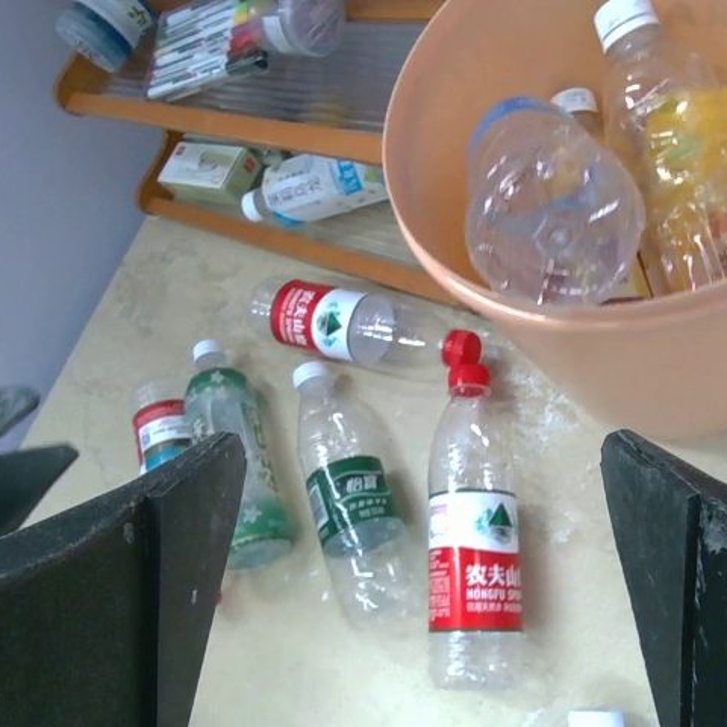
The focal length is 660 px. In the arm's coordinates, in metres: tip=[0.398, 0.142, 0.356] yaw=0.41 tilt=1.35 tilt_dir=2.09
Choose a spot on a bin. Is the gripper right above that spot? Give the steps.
Bin: at (682, 364)
Going straight down, the gripper lands at: (655, 592)
Gap right in the image ≈ 0.050 m
Gap up in the image ≈ 0.077 m
Image right, in the arm's axes = (cos(yaw), sin(yaw)) = (cos(0.41), sin(0.41)) = (0.917, 0.399)
Image up, in the arm's axes = (-sin(yaw), cos(yaw)) = (-0.399, 0.917)
Move = gap right * image right + gap up * image up = 0.050 * (0.917, 0.399) + 0.077 * (-0.399, 0.917) = (0.015, 0.091) m
Goal = tip + move = (0.398, 0.142) + (0.015, 0.091) = (0.413, 0.233) m
Distance to move = sqrt(0.015^2 + 0.091^2) = 0.092 m
Lined up (within 0.02 m)? 0.092 >= 0.02, so no
